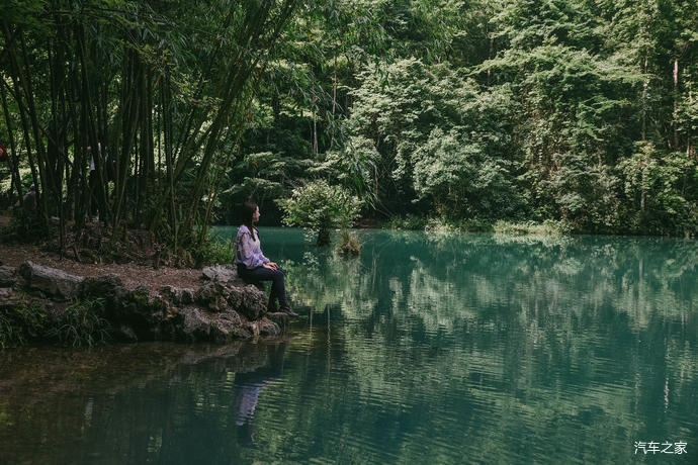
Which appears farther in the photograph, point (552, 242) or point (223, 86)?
point (552, 242)

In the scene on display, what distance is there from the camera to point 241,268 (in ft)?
19.2

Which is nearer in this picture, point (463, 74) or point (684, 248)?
point (684, 248)

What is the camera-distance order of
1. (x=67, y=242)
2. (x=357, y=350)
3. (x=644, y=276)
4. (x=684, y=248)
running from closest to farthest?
(x=357, y=350), (x=67, y=242), (x=644, y=276), (x=684, y=248)

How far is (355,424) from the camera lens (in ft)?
10.3

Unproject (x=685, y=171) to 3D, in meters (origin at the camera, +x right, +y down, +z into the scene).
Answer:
(13.53, -2.46, 23.78)

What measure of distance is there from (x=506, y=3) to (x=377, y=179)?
10435 mm

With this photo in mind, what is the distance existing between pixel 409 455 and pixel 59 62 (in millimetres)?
4747

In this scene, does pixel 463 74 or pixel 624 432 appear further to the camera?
pixel 463 74

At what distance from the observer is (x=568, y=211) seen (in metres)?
25.5

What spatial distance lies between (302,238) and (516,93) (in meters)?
15.0

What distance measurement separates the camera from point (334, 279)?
373 inches

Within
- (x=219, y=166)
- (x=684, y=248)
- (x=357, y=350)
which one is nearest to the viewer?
(x=357, y=350)

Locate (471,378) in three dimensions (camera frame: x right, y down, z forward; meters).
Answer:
(0.85, 1.02, 4.11)

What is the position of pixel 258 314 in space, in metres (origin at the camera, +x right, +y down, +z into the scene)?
(-0.84, 0.76, 5.47)

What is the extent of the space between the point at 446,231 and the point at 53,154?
21.4 meters

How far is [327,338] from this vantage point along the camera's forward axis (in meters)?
5.24

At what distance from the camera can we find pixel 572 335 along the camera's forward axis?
5.74 metres

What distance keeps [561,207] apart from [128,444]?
24808mm

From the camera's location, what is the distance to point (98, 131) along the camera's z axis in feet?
20.2

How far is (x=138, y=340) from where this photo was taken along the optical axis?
4828 millimetres

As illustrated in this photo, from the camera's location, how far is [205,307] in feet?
17.2

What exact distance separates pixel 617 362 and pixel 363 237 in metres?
17.7
